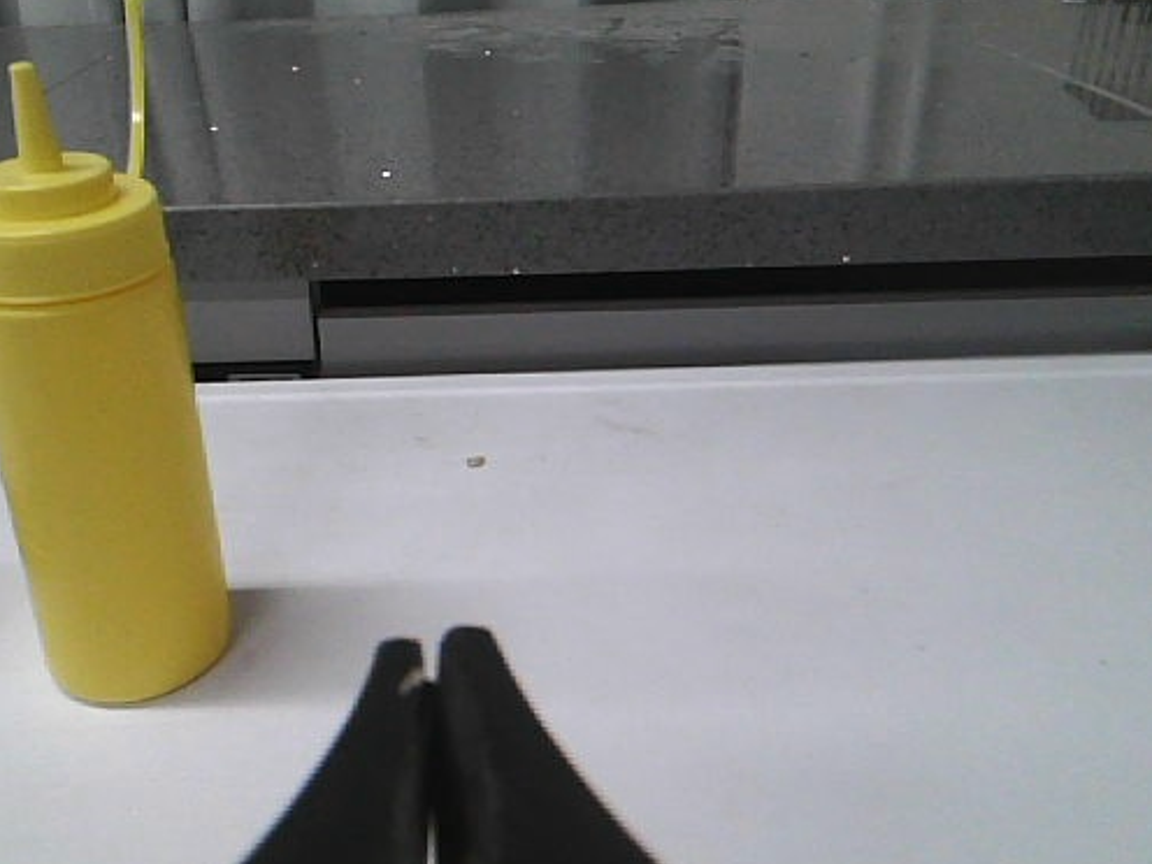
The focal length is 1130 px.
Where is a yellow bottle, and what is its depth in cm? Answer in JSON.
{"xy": [56, 242], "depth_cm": 29.9}
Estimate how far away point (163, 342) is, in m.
0.329
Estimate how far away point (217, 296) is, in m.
0.573
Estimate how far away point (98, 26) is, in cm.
102.6
